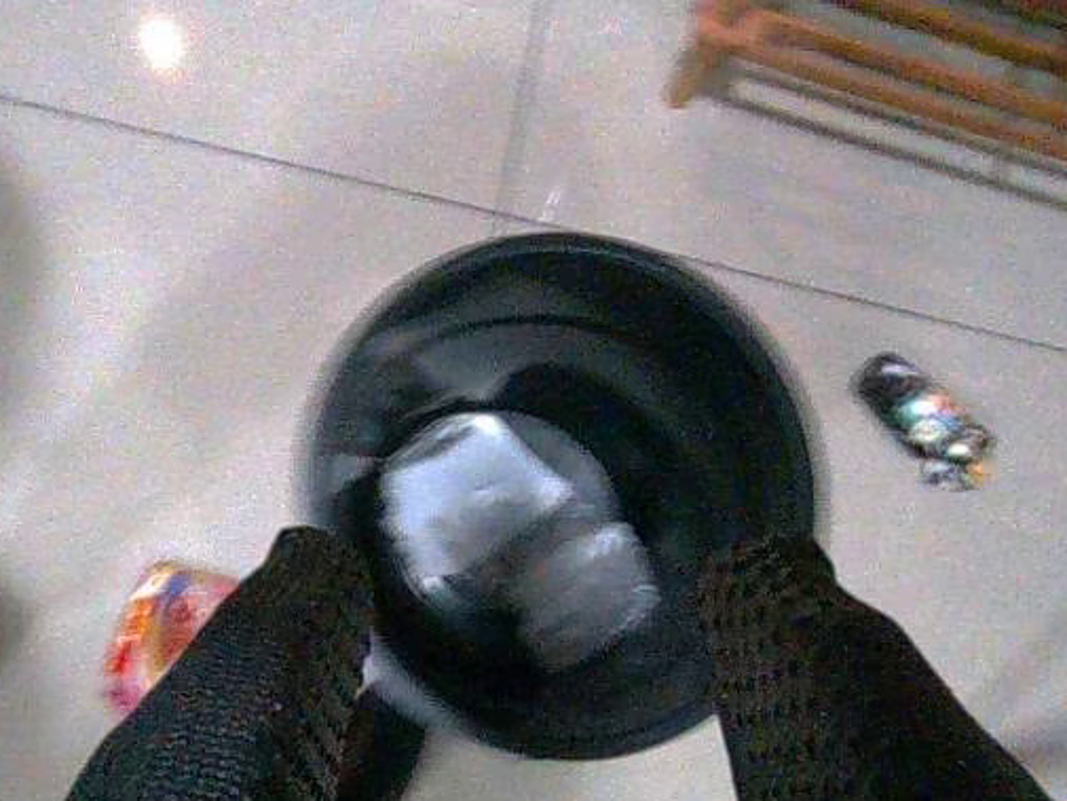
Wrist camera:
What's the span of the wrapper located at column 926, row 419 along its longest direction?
In real life, the wrapper located at column 926, row 419 is about 130 mm long.

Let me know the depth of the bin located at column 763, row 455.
Measured from the camera, the bin located at column 763, row 455 is 431 mm away.

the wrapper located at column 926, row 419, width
To fit around the wrapper located at column 926, row 419, the fingers should spread 52 mm.

